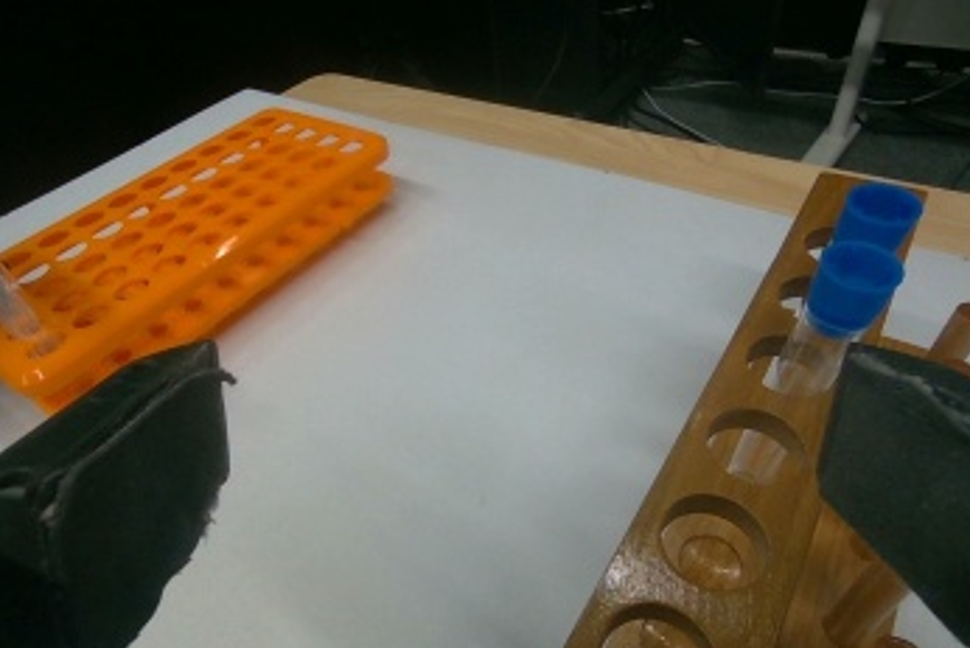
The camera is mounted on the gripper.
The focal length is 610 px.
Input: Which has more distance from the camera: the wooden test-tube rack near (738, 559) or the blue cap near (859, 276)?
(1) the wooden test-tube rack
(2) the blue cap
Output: 1
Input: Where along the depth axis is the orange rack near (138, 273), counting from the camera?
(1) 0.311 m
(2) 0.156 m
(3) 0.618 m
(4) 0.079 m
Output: 1
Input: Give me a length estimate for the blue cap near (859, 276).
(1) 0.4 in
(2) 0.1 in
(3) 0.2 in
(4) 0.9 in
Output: 4
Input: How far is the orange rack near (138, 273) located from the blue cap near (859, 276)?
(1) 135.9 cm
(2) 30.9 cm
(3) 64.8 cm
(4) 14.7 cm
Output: 2
